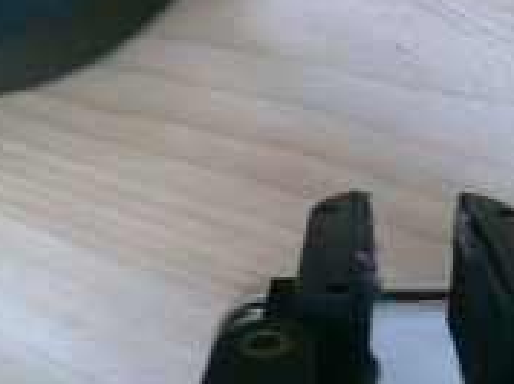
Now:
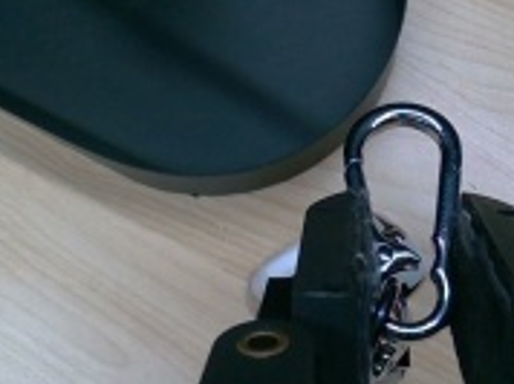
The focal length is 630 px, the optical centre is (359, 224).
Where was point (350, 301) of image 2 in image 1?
on the gripper
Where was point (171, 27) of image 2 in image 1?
out of view
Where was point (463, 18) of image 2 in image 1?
out of view
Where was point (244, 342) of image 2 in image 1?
on the gripper
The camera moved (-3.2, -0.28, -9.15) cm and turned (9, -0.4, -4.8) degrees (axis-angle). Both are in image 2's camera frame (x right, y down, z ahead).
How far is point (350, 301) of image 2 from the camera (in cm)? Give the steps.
Same point in image 1: it moves with the camera, so can't triangulate
Depth by eye ≈ 7.8 cm
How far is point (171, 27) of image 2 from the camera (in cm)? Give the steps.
Same point in image 1: out of view, so can't triangulate
Depth by eye ≈ 25.6 cm
